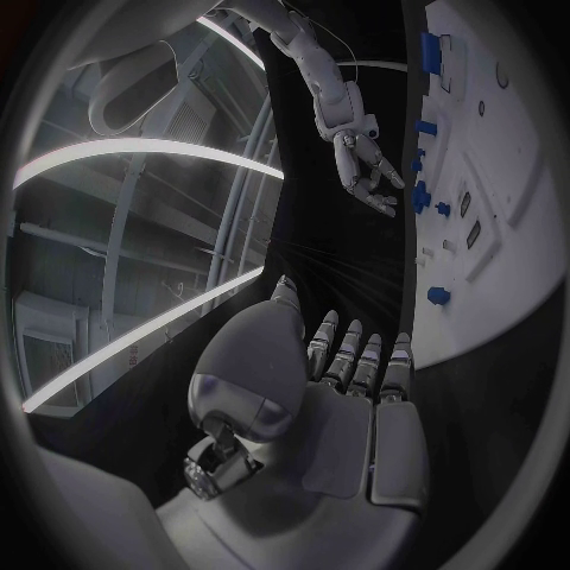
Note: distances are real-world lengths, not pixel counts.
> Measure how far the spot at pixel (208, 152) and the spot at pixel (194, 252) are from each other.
1.17 metres.
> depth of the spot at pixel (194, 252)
2.11 metres.
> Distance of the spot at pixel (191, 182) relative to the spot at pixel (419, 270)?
2.64 metres.
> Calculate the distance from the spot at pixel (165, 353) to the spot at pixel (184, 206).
1.88 metres.
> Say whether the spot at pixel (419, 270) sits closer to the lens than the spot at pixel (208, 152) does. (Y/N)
Y.
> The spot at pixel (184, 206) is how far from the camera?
1.93 metres.
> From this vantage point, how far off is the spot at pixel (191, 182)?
1.94 metres.
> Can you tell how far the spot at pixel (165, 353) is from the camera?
0.72 metres.
